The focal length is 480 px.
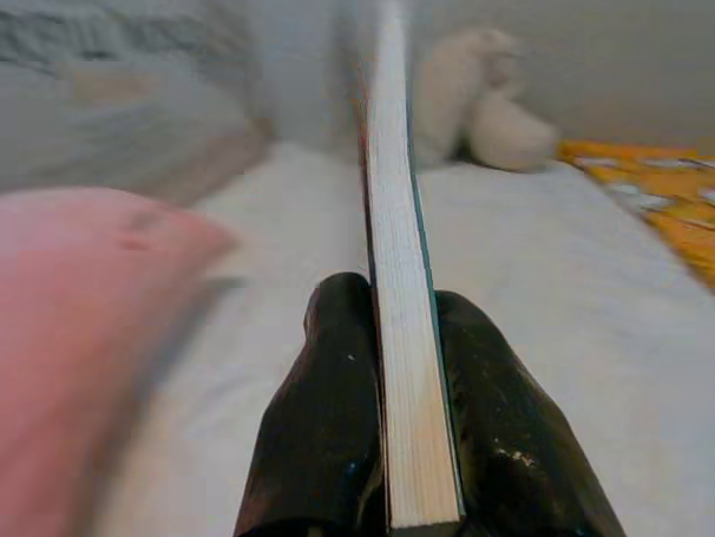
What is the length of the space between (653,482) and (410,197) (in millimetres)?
347

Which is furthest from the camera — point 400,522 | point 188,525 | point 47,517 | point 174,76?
point 174,76

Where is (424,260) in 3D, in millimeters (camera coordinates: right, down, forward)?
(12, -1, 84)

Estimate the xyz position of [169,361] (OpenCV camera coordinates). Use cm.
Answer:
(-17.1, 8.5, 43.4)

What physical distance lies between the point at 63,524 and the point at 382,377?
0.231 metres

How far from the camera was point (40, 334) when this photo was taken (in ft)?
0.899

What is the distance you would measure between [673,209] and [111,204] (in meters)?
0.852

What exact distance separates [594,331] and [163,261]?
0.426 metres

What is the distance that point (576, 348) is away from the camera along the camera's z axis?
472 mm

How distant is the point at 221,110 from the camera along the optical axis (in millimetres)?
1008

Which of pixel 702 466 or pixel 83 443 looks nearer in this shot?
pixel 83 443

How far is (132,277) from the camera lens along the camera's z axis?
354mm

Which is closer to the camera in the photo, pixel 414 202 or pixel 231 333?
pixel 414 202

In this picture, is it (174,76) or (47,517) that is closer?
(47,517)

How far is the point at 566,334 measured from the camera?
49.5cm

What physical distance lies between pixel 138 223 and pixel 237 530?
393 mm

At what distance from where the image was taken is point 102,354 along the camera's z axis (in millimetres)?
292

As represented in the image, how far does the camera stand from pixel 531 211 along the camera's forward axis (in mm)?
820

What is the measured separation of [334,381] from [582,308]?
542 mm

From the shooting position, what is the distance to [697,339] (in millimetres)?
488

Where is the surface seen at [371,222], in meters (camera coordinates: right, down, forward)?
(0.003, -0.009, 0.091)

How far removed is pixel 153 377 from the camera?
41.3 cm

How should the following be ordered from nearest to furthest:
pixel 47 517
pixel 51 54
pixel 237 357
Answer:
pixel 47 517
pixel 237 357
pixel 51 54
